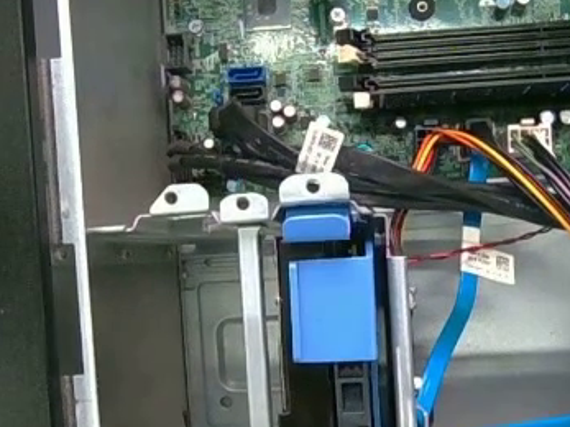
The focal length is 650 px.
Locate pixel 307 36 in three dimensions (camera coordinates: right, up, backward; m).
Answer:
(0.011, 0.082, -0.313)

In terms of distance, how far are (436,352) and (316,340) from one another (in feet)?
0.33

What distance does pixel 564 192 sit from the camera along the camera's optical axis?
0.24m

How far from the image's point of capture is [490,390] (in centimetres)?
30.9

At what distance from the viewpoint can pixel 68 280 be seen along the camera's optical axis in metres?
0.16

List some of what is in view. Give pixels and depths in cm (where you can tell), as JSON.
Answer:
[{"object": "grey sheet-metal drive cage", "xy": [247, 401]}, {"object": "disk", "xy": [327, 303], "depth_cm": 16.3}]

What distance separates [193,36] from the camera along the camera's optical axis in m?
0.32

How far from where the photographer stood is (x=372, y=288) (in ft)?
0.54

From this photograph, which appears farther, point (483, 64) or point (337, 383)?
point (483, 64)

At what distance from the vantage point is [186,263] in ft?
1.08

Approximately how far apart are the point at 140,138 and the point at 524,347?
0.20 m

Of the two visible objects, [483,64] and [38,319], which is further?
[483,64]

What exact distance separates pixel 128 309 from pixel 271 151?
0.264 feet

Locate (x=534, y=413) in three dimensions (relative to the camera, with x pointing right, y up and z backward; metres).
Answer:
(0.123, -0.098, -0.306)

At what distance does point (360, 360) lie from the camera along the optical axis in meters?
0.16

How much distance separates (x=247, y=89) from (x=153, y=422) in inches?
6.03

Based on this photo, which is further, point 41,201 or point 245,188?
point 245,188

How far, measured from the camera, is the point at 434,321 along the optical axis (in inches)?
12.35
